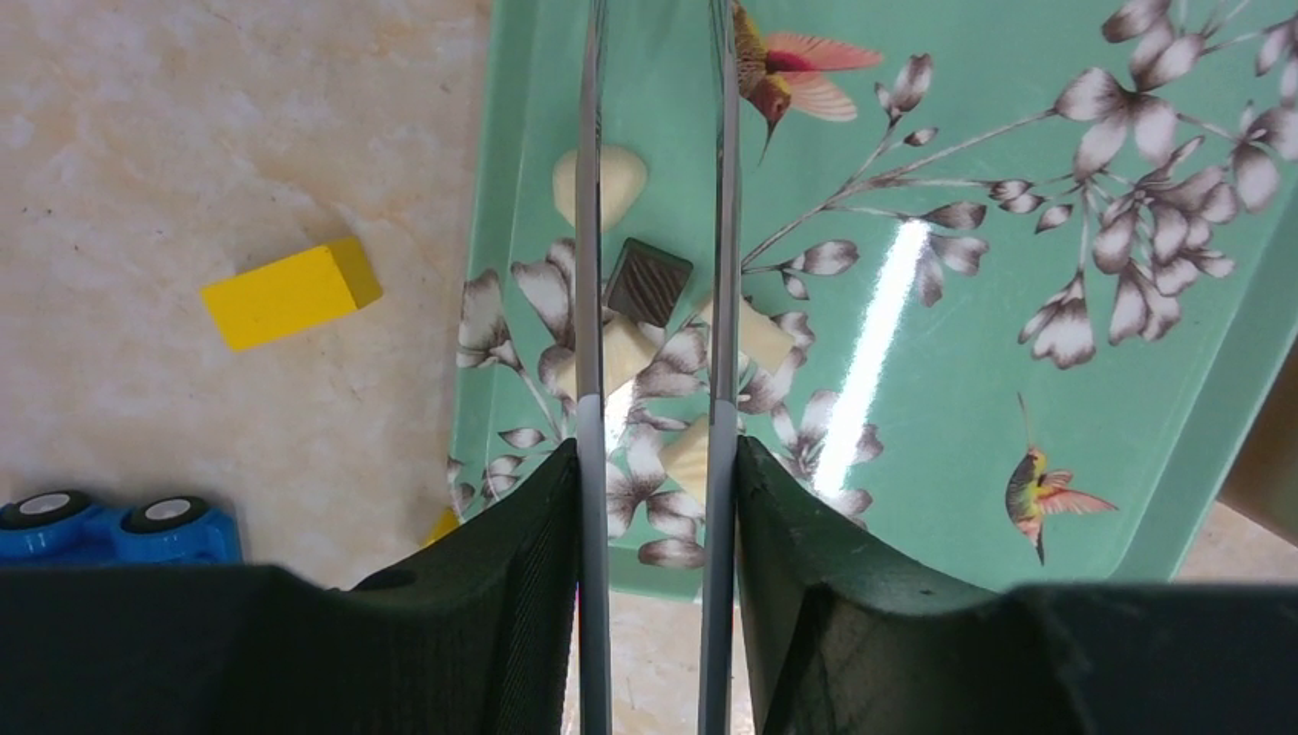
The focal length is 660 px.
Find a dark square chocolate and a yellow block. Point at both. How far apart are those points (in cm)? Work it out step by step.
Dark square chocolate: pixel (651, 274), depth: about 23.4 cm
Yellow block: pixel (313, 287), depth: about 22.7 cm
Difference in the image plane: about 11.7 cm
Depth difference = 23.4 - 22.7 = 0.7 cm
Total distance = sqrt(difference in the image plane^2 + depth difference^2) = sqrt(11.7^2 + 0.7^2) = 11.7 cm
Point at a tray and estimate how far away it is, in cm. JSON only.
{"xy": [1015, 236], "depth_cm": 24.7}
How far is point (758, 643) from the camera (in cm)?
10.8
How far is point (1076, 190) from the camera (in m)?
0.242
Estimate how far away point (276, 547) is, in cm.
28.5
